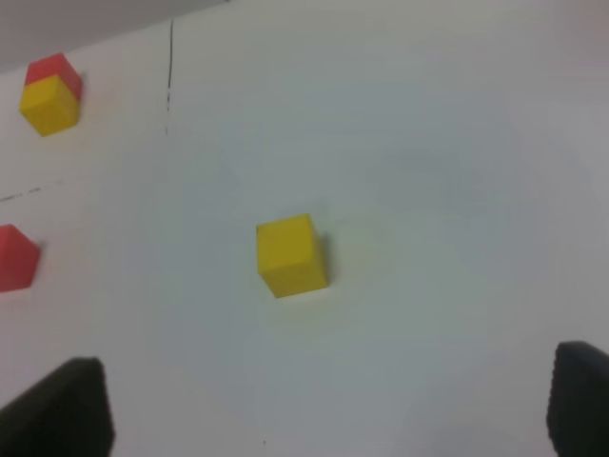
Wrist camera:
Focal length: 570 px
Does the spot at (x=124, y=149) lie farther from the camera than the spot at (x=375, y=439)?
yes

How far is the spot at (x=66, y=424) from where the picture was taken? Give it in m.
0.100 m

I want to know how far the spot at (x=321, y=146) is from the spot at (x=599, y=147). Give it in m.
0.211 m

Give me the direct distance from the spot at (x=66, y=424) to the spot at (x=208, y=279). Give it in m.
0.335 m

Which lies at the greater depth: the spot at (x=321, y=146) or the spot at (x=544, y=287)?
the spot at (x=321, y=146)

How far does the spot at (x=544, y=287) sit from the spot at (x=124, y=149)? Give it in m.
0.393 m

